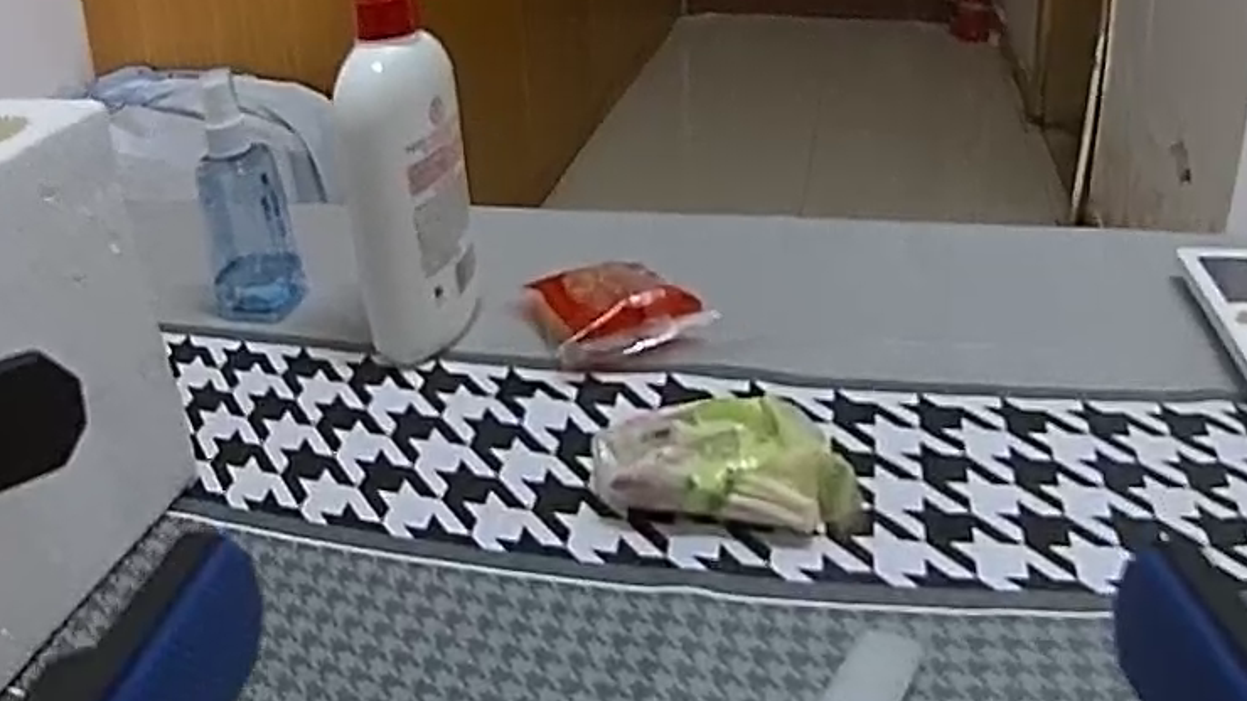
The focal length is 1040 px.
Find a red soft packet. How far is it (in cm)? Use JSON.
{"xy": [619, 317], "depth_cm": 45.3}
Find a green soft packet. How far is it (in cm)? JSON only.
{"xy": [728, 465], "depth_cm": 35.4}
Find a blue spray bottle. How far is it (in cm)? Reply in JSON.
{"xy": [248, 230], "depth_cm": 49.1}
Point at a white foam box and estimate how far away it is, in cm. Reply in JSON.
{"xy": [12, 314], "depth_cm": 28.5}
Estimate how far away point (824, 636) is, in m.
0.314
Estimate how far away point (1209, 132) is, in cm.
138.2
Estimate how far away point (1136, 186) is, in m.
1.792
